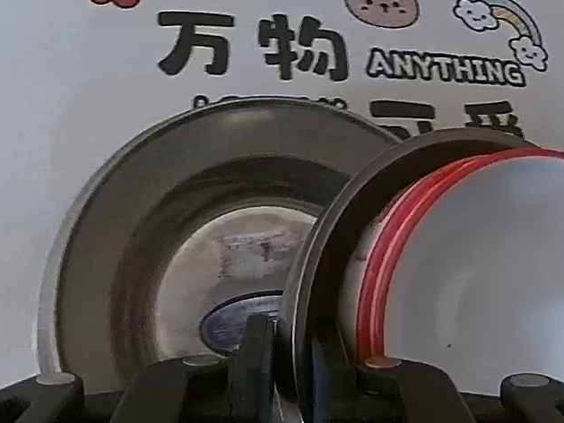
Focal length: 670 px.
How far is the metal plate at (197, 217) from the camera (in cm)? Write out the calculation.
Physical size ≈ 7.5 cm
Opposite edges: (107, 164), (268, 291)
Size in pixels = √((268 − 107)² + (291 − 164)²) = 205 px
Distance from the camera = focal length × physical size / size in pixels = 670 × 7.5 / 205 = 24.5 cm
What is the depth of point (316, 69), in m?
0.296
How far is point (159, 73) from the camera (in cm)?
27.3
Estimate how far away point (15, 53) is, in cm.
25.7
